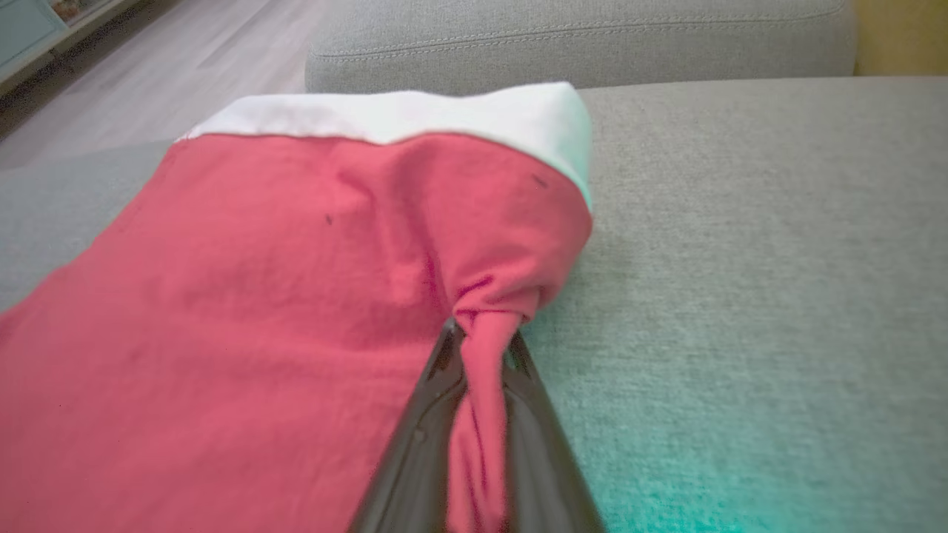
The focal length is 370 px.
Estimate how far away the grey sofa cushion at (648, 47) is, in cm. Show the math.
Actual span: about 52.2 cm
Opposite edges: (311, 47), (854, 47)
Apparent span = 854 - 311 = 543 px
Distance = focal length * actual span / apparent span = 370 * 52.2 / 543 = 35.6 cm
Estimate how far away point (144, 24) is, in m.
1.800
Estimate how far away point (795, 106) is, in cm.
15.8
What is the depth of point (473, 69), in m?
0.343
